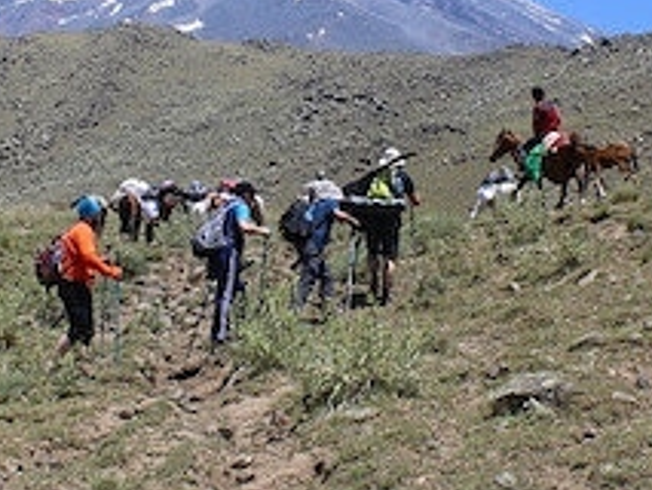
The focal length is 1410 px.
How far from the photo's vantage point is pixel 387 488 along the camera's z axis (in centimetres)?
825

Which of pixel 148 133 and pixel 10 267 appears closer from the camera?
pixel 10 267

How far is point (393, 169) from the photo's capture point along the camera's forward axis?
51.1ft

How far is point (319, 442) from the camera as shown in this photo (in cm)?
963

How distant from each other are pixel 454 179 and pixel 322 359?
4378cm

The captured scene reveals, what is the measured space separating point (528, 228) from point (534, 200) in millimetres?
5048

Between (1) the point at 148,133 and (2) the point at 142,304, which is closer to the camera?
(2) the point at 142,304

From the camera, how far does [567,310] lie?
12.3 m

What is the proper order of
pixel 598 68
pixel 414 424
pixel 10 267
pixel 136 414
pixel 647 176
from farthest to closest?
pixel 598 68, pixel 647 176, pixel 10 267, pixel 136 414, pixel 414 424

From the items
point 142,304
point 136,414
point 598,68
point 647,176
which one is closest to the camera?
point 136,414

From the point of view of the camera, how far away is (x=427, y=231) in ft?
61.8

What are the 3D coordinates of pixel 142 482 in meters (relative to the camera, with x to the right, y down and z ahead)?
(-1.23, 1.59, 9.41)

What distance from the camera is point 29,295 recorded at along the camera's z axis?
17.2 meters

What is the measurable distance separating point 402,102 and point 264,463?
214ft

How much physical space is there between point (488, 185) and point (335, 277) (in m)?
9.18

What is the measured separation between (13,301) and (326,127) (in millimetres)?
56893

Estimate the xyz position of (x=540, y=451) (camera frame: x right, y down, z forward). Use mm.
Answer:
(1258, 1214, 8307)

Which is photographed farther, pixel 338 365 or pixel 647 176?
pixel 647 176

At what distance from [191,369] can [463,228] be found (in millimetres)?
6321

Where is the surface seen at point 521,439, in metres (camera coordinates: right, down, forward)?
(1.19, 1.18, 8.56)

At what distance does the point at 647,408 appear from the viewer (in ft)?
29.1

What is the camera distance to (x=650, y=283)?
41.4 ft

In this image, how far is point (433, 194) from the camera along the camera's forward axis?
52700 millimetres
